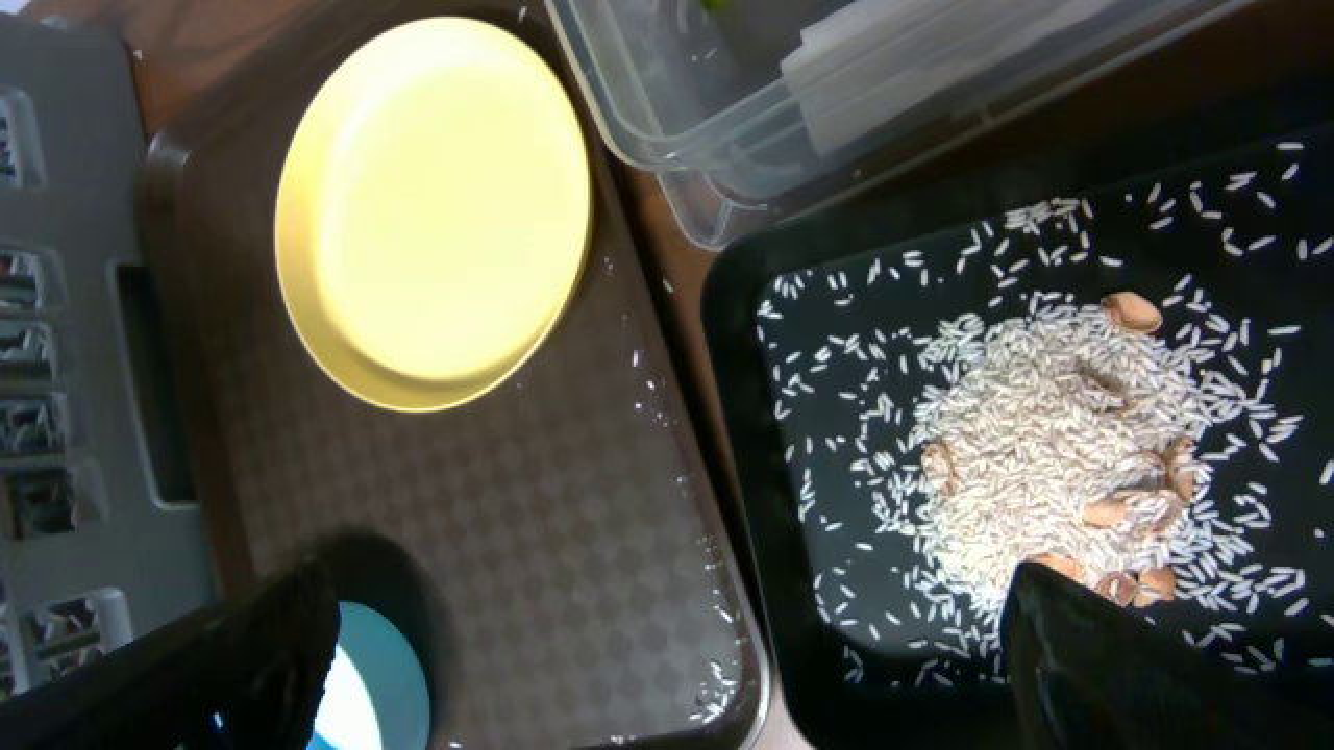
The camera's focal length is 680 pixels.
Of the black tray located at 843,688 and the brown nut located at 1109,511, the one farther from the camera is the black tray.
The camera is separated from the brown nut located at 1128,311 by 22.4 cm.
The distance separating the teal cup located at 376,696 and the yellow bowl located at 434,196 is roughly 23.4 cm.
